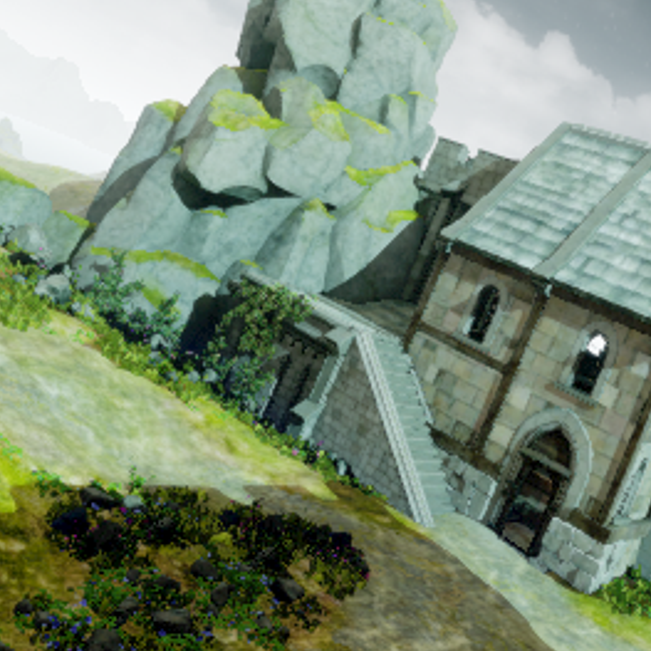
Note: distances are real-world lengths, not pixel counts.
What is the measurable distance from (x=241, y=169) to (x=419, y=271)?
8.21m

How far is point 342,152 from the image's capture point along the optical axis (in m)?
30.6

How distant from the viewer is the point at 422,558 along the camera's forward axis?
2000 centimetres

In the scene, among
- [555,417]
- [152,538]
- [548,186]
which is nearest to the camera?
[152,538]

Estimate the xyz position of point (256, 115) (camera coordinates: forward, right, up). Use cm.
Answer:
(3065, -255, 826)

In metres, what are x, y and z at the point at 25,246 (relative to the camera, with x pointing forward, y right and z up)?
(29.18, -10.04, 2.96)

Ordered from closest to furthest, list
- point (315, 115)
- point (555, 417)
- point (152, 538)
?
point (152, 538) < point (555, 417) < point (315, 115)

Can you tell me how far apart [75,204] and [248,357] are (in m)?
45.7

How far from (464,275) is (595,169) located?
619cm

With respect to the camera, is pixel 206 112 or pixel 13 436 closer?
pixel 13 436

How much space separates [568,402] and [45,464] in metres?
13.7

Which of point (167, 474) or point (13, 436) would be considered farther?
point (167, 474)

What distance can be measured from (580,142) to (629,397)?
416 inches

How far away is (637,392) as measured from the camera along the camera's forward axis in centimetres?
2145

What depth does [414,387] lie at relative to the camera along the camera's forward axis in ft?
84.7

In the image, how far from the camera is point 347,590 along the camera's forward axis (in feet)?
54.3

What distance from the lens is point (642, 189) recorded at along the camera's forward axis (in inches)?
980

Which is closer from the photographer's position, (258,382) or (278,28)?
(258,382)

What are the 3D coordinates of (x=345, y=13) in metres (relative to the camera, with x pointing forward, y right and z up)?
(32.84, 0.90, 13.45)

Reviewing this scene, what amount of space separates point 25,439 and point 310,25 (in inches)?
865

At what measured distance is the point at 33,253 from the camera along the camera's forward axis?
28589 mm

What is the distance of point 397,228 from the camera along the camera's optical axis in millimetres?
31207

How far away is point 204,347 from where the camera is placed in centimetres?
3125
